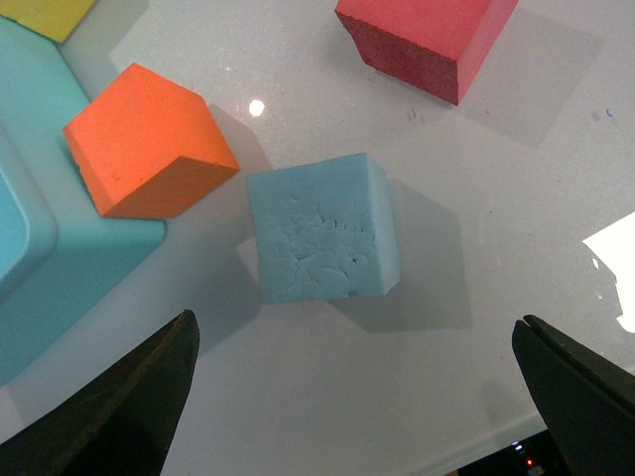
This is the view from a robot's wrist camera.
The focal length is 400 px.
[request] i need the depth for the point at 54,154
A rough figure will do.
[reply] approx. 21 cm
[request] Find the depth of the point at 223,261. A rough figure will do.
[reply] approx. 26 cm
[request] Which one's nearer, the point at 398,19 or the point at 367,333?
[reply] the point at 398,19
